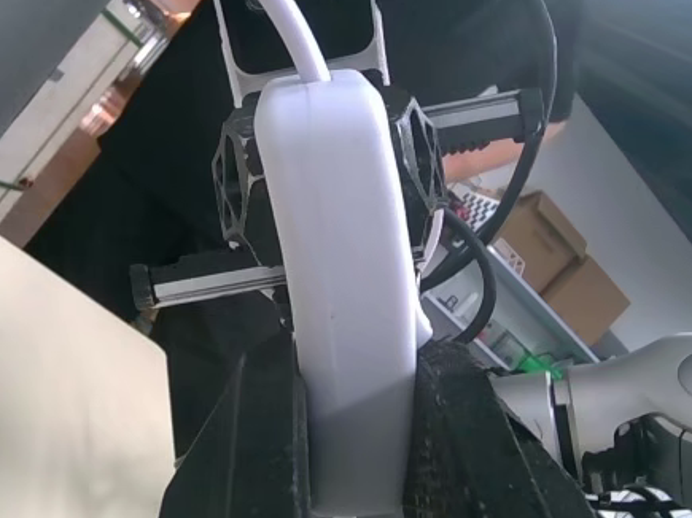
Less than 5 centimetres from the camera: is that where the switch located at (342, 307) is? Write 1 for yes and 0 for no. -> 0
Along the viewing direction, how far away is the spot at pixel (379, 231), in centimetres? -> 7.6 centimetres
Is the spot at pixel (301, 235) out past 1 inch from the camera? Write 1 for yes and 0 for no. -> 1
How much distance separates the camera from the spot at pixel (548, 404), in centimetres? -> 34.0 centimetres
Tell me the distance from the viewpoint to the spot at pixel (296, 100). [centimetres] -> 7.8 centimetres
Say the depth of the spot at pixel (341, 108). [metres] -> 0.077 metres
